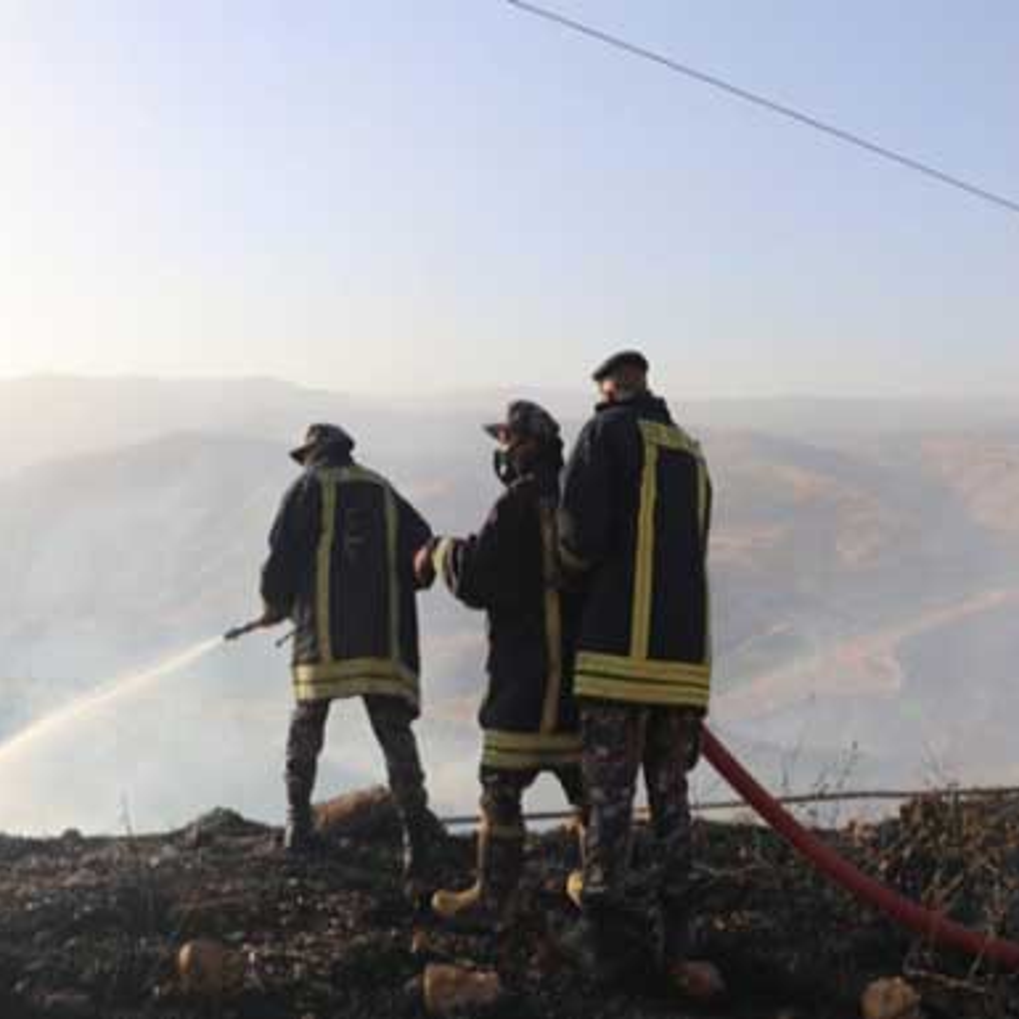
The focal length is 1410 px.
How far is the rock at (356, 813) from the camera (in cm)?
602.0
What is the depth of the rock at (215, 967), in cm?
419.1
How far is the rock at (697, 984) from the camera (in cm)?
433.6
